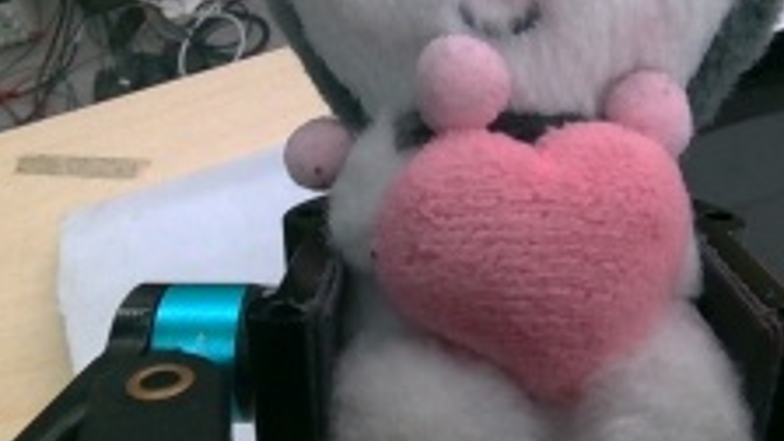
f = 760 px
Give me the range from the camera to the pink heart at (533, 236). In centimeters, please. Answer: The camera is 7.6 cm from the pink heart at (533, 236).
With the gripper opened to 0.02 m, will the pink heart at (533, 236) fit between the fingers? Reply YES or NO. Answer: NO
